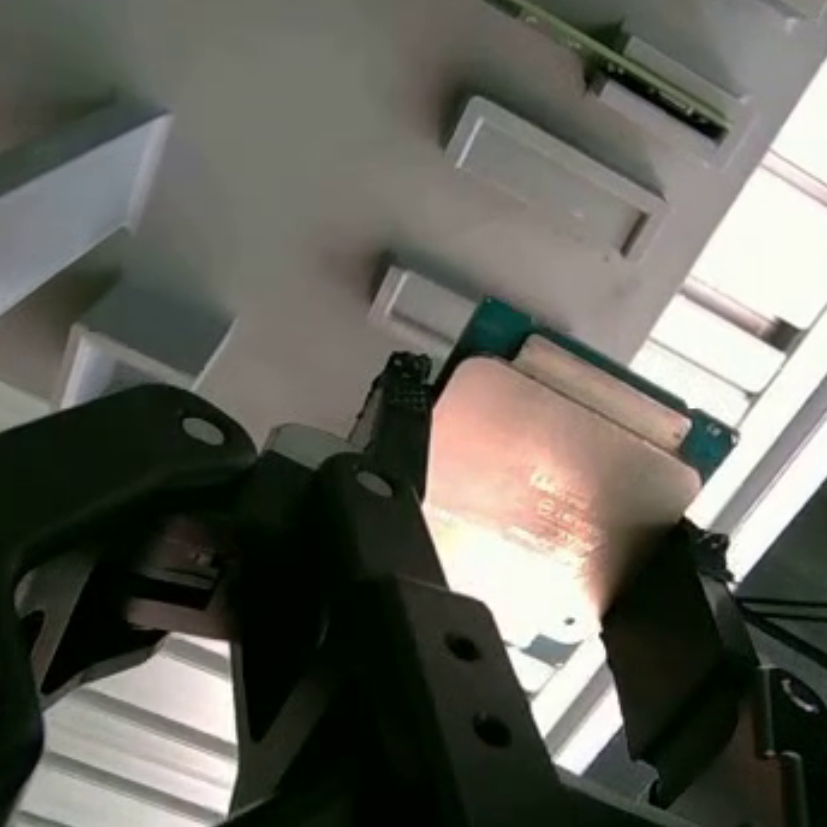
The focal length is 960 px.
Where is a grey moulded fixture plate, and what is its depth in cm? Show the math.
Pixel: (587, 200)
Opposite edges: (456, 127), (653, 237)
Size in the image = √((653 − 456)² + (237 − 127)²) = 226 px
True size ≈ 5.8 cm
Distance from the camera = focal length × true size ÷ size in the image = 960 × 5.8 ÷ 226 = 24.6 cm
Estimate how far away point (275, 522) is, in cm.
10.5
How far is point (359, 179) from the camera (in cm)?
25.3
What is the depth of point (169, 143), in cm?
24.9
